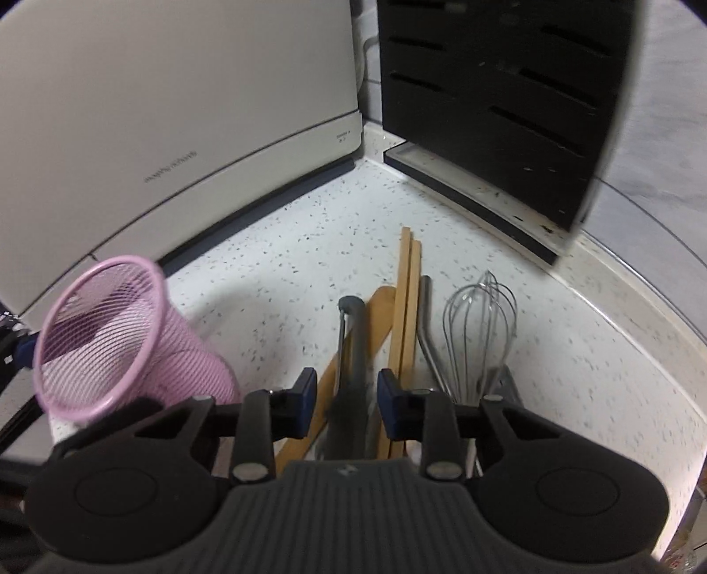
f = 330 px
Prompt: What's the depth to the point at (584, 368)?
A: 57.4 centimeters B: 32.3 centimeters C: 18.2 centimeters D: 101.7 centimeters
Response: C

Prompt: Where along the depth axis is the point at (127, 204), counting from the camera?
A: 29.6 centimeters B: 20.2 centimeters C: 63.3 centimeters D: 43.3 centimeters
Response: B

Prompt: Please determine whether the point at (179, 206) is closer to the camera than the point at (613, 357).
A: Yes B: No
Response: B

Prompt: Estimate how far from the lens the point at (208, 254) is.
A: 8.1 centimeters B: 27.5 centimeters C: 14.9 centimeters D: 4.4 centimeters
Response: B

Prompt: the depth at the point at (510, 245)?
A: 13.9 centimeters B: 7.7 centimeters C: 24.9 centimeters
Response: C

